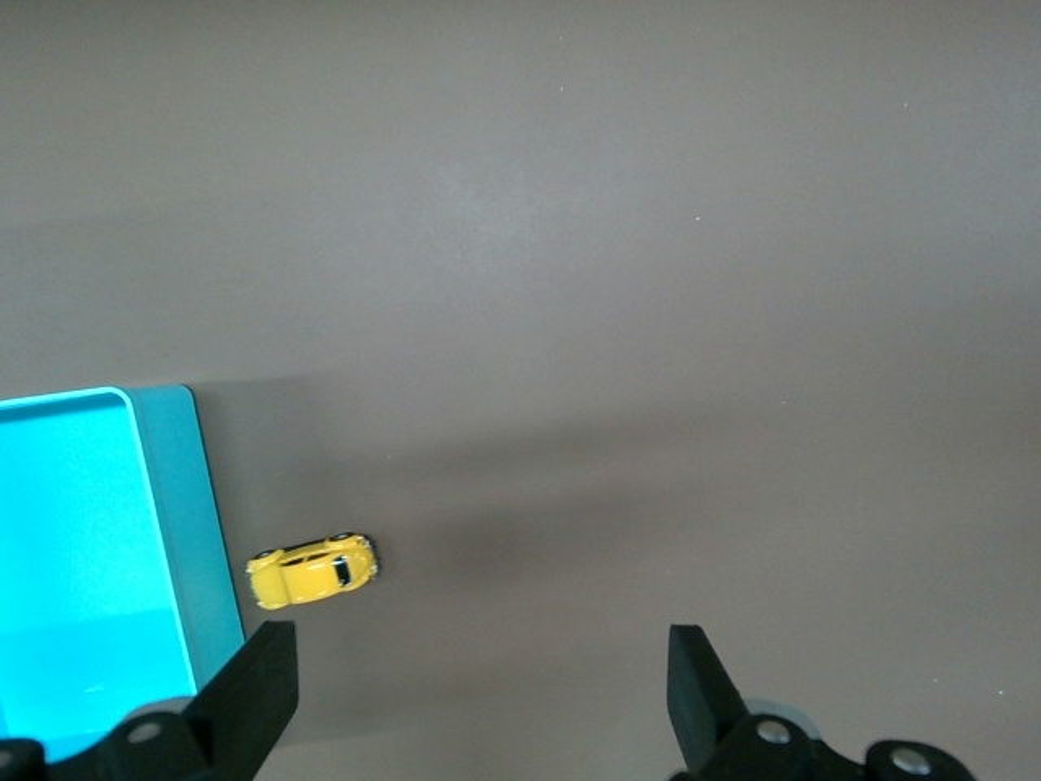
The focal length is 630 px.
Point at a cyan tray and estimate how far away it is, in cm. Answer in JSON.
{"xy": [179, 505], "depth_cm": 47.8}
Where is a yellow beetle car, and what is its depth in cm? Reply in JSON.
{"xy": [314, 570], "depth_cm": 52.0}
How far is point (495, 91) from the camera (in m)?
0.500
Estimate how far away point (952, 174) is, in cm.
51.9
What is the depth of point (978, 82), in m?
0.508
